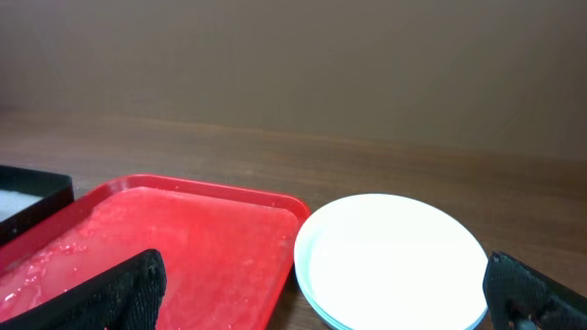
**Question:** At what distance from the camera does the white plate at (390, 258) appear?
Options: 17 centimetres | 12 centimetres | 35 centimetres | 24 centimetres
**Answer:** 35 centimetres

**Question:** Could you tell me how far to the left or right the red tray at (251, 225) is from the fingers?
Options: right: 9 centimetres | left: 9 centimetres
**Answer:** left: 9 centimetres

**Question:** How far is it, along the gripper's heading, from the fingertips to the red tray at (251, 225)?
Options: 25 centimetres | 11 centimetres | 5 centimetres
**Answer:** 25 centimetres

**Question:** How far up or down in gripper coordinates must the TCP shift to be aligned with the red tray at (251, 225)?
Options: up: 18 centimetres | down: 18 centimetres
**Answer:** down: 18 centimetres

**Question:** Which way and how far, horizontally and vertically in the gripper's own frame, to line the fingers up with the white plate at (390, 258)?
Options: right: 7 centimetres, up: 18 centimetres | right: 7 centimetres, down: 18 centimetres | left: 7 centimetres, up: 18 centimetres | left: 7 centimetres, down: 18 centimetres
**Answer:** right: 7 centimetres, down: 18 centimetres

